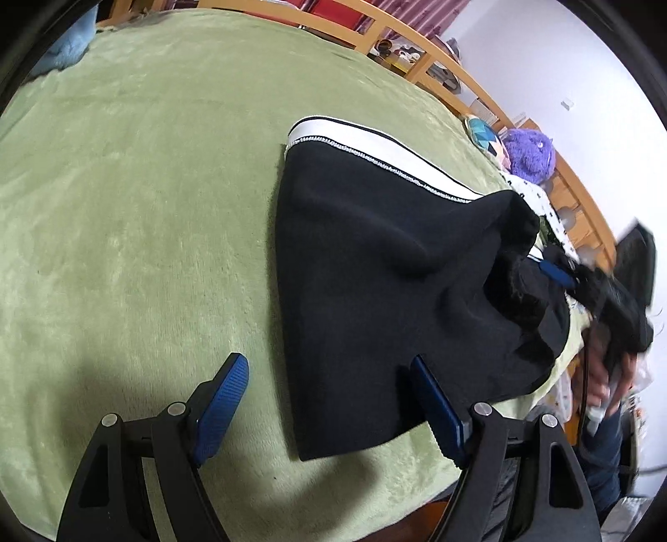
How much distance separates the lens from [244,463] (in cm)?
9.5

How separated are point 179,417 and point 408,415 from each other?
98 mm

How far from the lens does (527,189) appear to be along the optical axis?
875mm

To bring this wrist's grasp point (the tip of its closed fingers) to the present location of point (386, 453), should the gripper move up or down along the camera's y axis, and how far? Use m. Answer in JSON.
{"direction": "down", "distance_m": 0.065}

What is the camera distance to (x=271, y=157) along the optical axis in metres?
0.191

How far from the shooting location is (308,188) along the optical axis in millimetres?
145

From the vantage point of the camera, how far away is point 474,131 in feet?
2.883

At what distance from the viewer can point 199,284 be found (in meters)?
0.121

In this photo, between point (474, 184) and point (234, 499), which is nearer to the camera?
point (234, 499)

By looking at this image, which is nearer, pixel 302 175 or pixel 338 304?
pixel 338 304

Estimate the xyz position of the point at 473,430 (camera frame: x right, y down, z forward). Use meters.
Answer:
(0.045, 0.044, 0.062)

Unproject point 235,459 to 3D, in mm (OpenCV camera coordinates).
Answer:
(-43, 78, 94)

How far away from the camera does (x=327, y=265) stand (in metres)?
0.133

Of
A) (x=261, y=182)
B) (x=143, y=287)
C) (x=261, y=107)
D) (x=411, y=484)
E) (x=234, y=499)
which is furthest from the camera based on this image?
(x=261, y=107)

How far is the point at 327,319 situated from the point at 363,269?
0.036 metres

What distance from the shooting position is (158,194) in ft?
0.430

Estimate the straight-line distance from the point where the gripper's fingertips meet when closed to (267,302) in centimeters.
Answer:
4.4

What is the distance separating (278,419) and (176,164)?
0.588ft

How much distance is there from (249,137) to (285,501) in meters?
0.264

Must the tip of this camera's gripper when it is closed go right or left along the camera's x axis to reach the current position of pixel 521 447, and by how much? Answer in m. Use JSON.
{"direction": "right", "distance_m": 0.062}

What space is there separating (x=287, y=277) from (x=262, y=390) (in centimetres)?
5.8

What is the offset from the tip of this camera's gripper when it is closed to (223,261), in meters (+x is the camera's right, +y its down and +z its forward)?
(-0.058, -0.050, 0.002)

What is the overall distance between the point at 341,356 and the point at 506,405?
232 mm

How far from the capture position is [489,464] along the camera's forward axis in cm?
4.4

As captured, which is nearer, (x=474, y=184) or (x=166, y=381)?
(x=166, y=381)

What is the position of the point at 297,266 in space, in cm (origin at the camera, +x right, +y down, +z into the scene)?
(-1.7, -1.2, 13.2)

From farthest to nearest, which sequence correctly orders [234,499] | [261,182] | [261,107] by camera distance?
1. [261,107]
2. [261,182]
3. [234,499]
